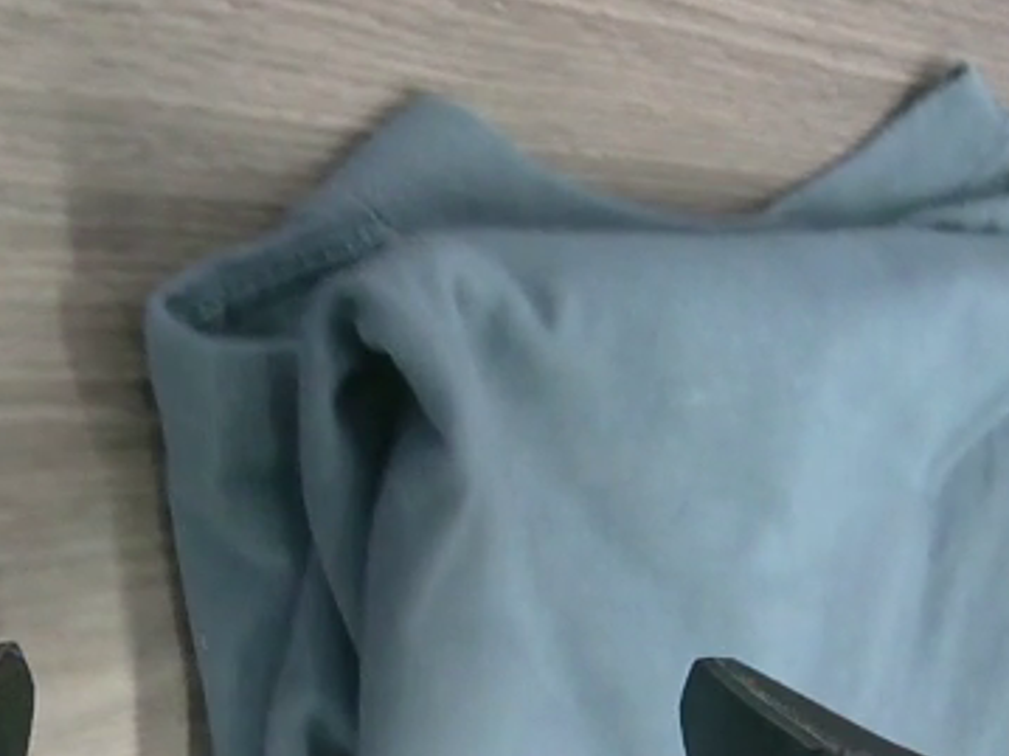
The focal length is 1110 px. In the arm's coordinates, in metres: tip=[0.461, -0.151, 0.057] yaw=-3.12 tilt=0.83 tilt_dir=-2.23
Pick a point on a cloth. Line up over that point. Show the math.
Cloth: pixel (521, 442)
Where the gripper would land: (268, 621)
Error right in the image ~ 0.036 m
Error up in the image ~ 0.027 m
Image right, in the arm's axes = (cos(yaw), sin(yaw)) = (cos(-3.12), sin(-3.12)) = (-1.000, -0.022)
Image up, in the arm's axes = (-sin(yaw), cos(yaw)) = (0.022, -1.000)
Move = error right * image right + error up * image up = 0.036 * (-1.000, -0.022) + 0.027 * (0.022, -1.000) = (-0.035, -0.028) m
Goal = tip + move = (0.461, -0.151) + (-0.035, -0.028) = (0.426, -0.179) m
Distance to move = sqrt((-0.035)**2 + (-0.028)**2) = 0.045 m
Lined up before moving (within 0.02 m)? 0.045 >= 0.02, so no
